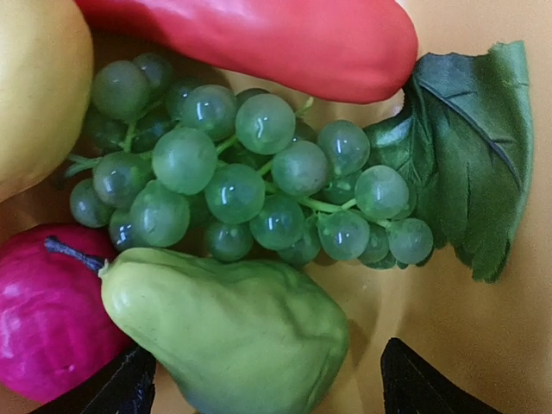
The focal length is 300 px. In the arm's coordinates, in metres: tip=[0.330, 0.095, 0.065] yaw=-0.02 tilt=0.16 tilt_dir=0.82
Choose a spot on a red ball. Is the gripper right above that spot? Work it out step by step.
Red ball: pixel (60, 336)
Where the gripper would land: (269, 357)
Error right in the image ~ -0.065 m
Error up in the image ~ 0.020 m
Image right, in the arm's axes = (cos(yaw), sin(yaw)) = (cos(-0.02), sin(-0.02)) = (1.000, -0.020)
Image up, in the arm's axes = (-sin(yaw), cos(yaw)) = (0.020, 1.000)
Move = error right * image right + error up * image up = -0.065 * (1.000, -0.020) + 0.020 * (0.020, 1.000) = (-0.065, 0.021) m
New position = tip + move = (0.330, 0.095) + (-0.065, 0.021) = (0.265, 0.116) m
Length of the move = sqrt((-0.065)**2 + 0.021**2) = 0.068 m
Lined up (within 0.02 m)? 0.068 >= 0.02, so no
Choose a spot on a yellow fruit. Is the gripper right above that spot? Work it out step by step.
Yellow fruit: pixel (47, 53)
Where the gripper would land: (269, 357)
Error right in the image ~ -0.051 m
Error up in the image ~ 0.097 m
Image right, in the arm's axes = (cos(yaw), sin(yaw)) = (cos(-0.02), sin(-0.02)) = (1.000, -0.020)
Image up, in the arm's axes = (-sin(yaw), cos(yaw)) = (0.020, 1.000)
Move = error right * image right + error up * image up = -0.051 * (1.000, -0.020) + 0.097 * (0.020, 1.000) = (-0.049, 0.098) m
New position = tip + move = (0.330, 0.095) + (-0.049, 0.098) = (0.281, 0.193) m
Length of the move = sqrt((-0.049)**2 + 0.098**2) = 0.110 m
Lined up (within 0.02 m)? 0.110 >= 0.02, so no
